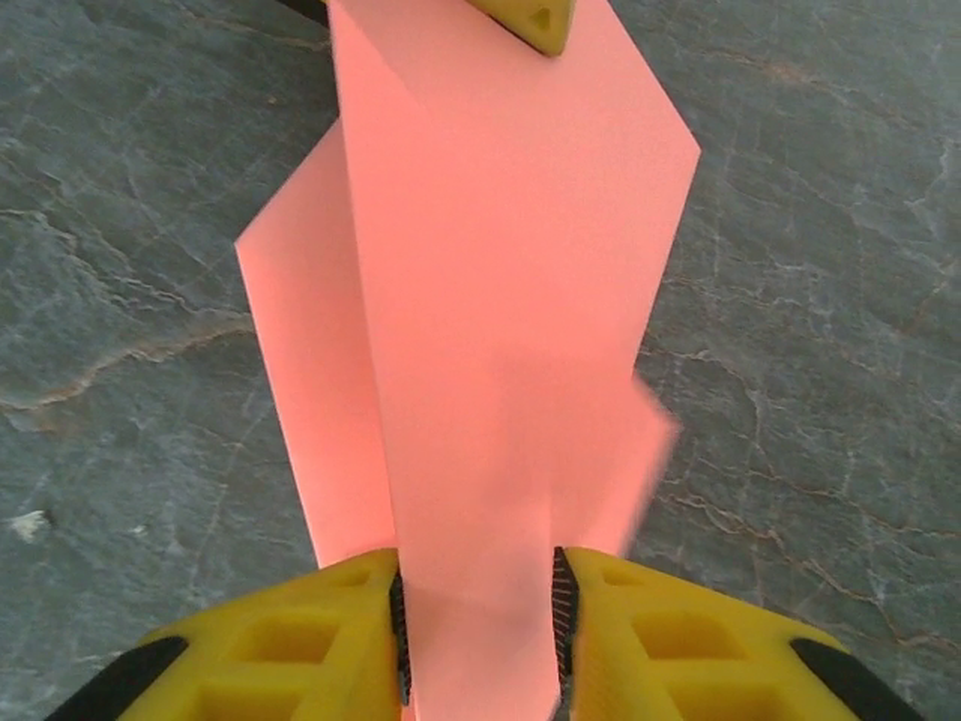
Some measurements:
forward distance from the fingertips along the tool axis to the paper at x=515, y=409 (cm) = 3.2
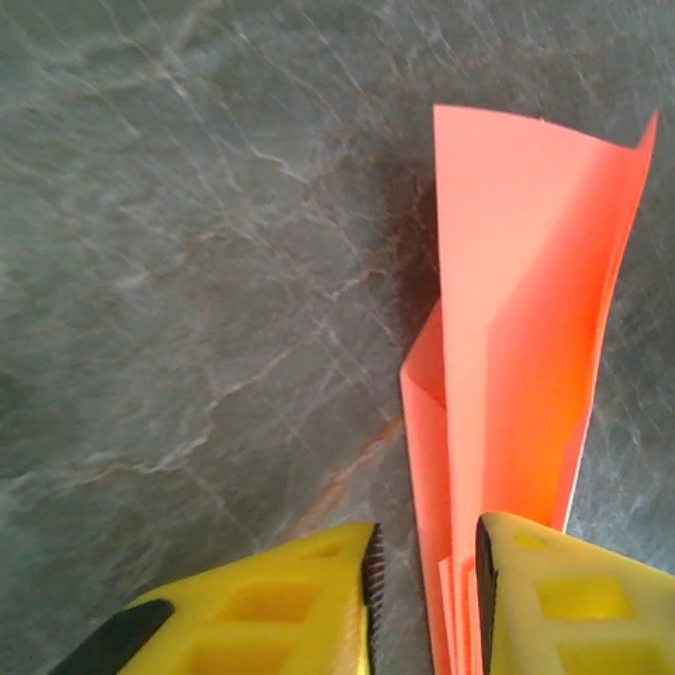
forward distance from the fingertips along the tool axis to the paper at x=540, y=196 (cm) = 8.0
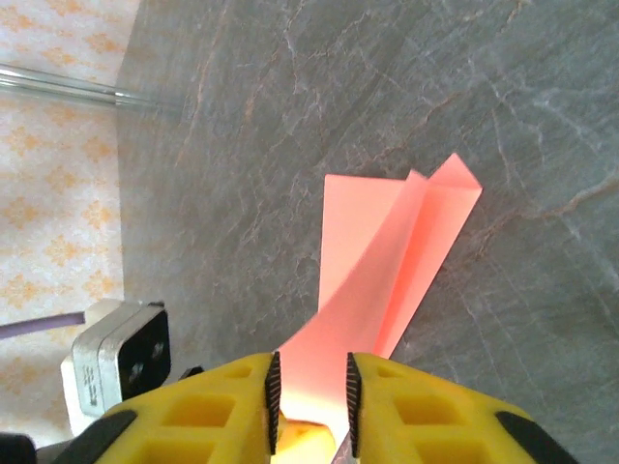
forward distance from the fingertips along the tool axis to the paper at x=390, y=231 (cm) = 7.7
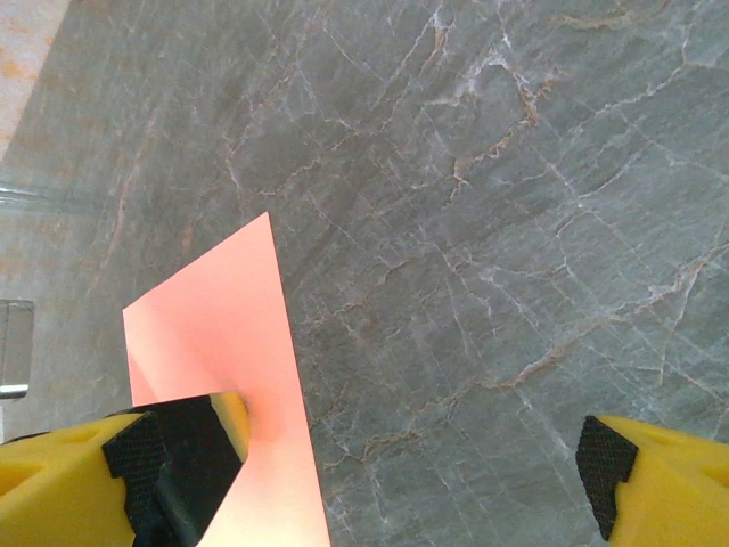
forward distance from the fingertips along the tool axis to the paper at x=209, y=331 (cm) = 14.8
